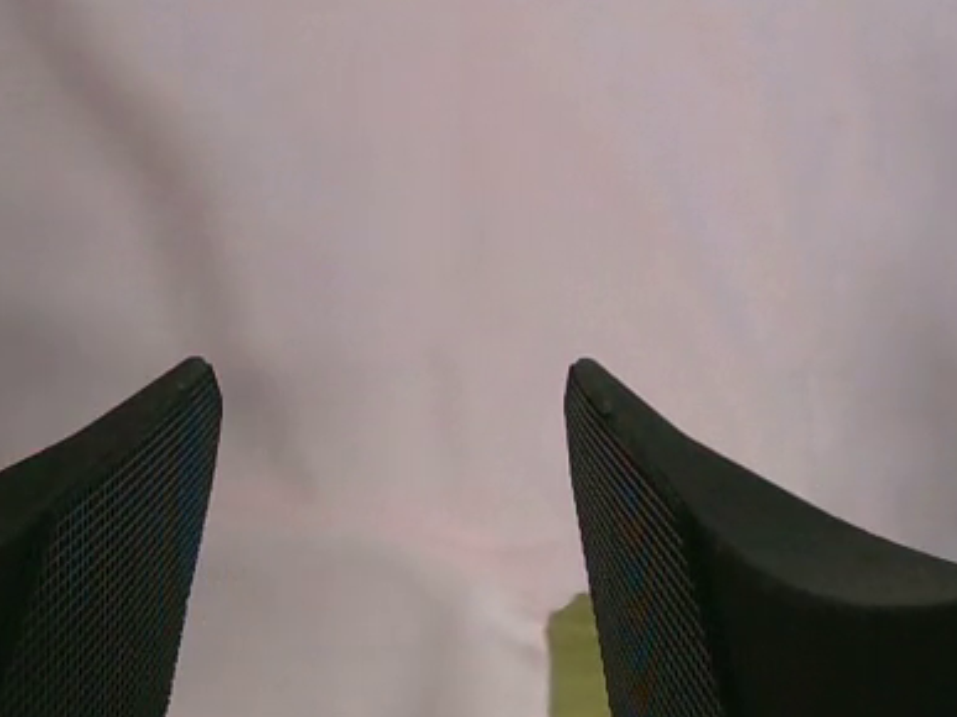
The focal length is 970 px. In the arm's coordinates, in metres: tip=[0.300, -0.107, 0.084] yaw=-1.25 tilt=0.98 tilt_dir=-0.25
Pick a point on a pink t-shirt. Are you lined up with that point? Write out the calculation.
Pink t-shirt: pixel (631, 13)
Going straight down, the gripper lands at: (180, 323)
Offset right in the image ~ 0.146 m
Offset up in the image ~ 0.078 m
Image right, in the arm's axes = (cos(yaw), sin(yaw)) = (cos(-1.25), sin(-1.25)) = (0.315, -0.949)
Image up, in the arm's axes = (-sin(yaw), cos(yaw)) = (0.949, 0.315)
Move = offset right * image right + offset up * image up = 0.146 * (0.315, -0.949) + 0.078 * (0.949, 0.315) = (0.120, -0.114) m
New position = tip + move = (0.300, -0.107) + (0.120, -0.114) = (0.420, -0.221) m
Distance to move = sqrt(0.120**2 + (-0.114)**2) = 0.166 m
Lined up (within 0.02 m)? 0.166 >= 0.02, so no
